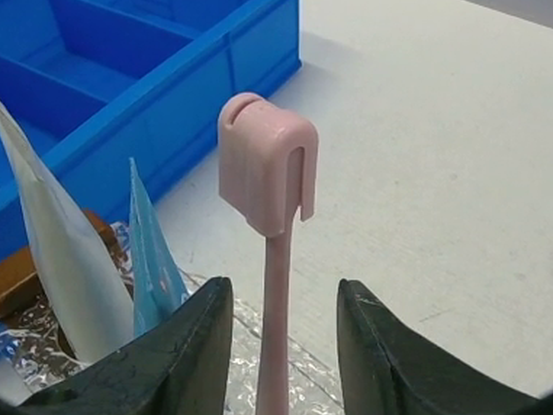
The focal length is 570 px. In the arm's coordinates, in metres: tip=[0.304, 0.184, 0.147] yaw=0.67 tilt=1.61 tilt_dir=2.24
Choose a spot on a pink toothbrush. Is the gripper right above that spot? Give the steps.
Pink toothbrush: pixel (266, 141)
Where the gripper would land: (283, 294)
Offset right in the picture ≈ -0.001 m
Offset up in the picture ≈ 0.008 m
Picture right, in the arm's axes = (cos(yaw), sin(yaw)) = (cos(0.67), sin(0.67)) = (0.784, 0.621)
Picture up, in the arm's axes = (-sin(yaw), cos(yaw)) = (-0.621, 0.784)
Move = offset right · picture right + offset up · picture up = -0.001 · (0.784, 0.621) + 0.008 · (-0.621, 0.784) = (-0.006, 0.006) m
Goal = tip + move = (0.304, 0.184) + (-0.006, 0.006) = (0.298, 0.190) m
Distance to move = √((-0.006)² + 0.006²) = 0.008 m
Lined up (within 0.02 m)? 0.008 < 0.02, so yes
